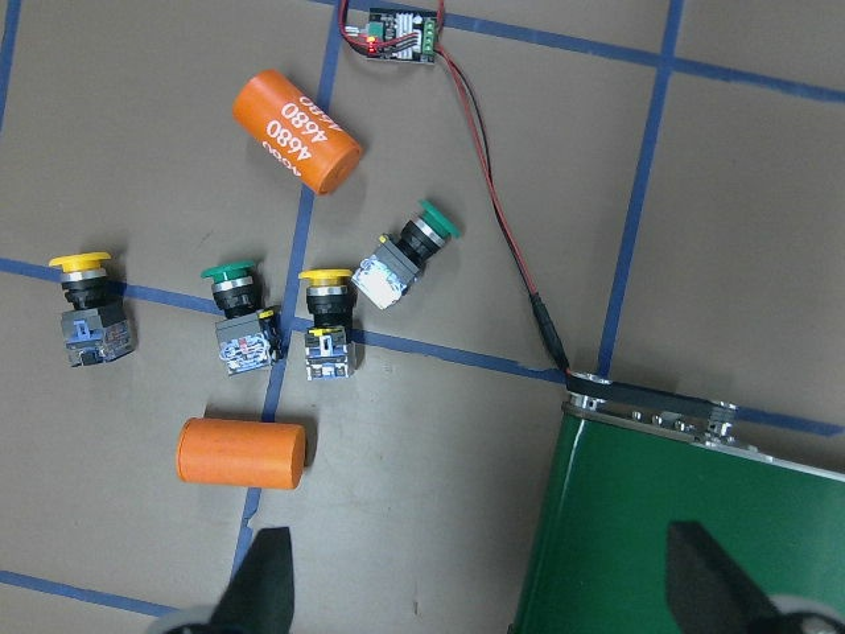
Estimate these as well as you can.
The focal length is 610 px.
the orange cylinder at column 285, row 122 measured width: 44 mm
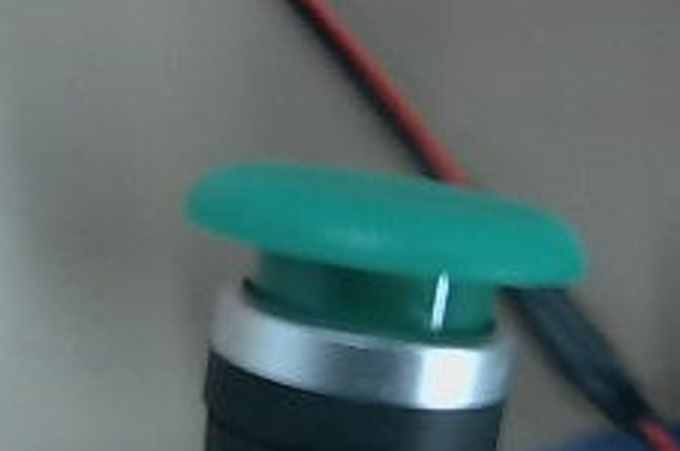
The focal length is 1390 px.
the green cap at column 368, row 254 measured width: 16 mm
